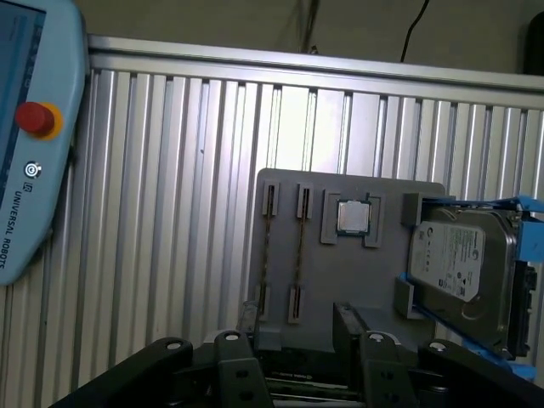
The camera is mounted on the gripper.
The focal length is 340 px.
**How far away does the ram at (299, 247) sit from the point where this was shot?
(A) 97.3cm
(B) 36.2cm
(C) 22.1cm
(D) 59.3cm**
(B) 36.2cm

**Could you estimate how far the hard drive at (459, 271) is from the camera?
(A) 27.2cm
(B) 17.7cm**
(A) 27.2cm

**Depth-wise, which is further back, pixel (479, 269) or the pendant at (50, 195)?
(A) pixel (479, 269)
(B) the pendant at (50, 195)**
(B) the pendant at (50, 195)

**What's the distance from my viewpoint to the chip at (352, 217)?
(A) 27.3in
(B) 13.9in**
(B) 13.9in

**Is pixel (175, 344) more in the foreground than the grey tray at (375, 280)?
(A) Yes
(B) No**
(A) Yes

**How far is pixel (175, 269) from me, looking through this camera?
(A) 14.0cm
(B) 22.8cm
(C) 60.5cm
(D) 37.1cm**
(D) 37.1cm

